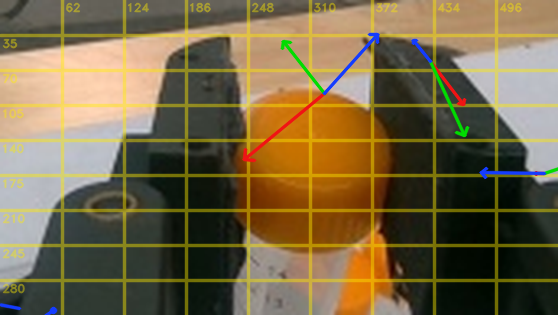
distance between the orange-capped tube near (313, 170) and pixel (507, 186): 0.026 m.
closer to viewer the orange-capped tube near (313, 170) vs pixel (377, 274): The orange-capped tube near (313, 170).
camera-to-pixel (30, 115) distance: 0.390 m.
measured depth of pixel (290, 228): 0.096 m.
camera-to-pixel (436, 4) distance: 0.569 m.
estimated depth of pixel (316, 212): 0.095 m.
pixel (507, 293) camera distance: 0.080 m.
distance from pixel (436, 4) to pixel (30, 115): 0.336 m.
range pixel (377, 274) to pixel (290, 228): 0.079 m.
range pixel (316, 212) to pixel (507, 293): 0.026 m.
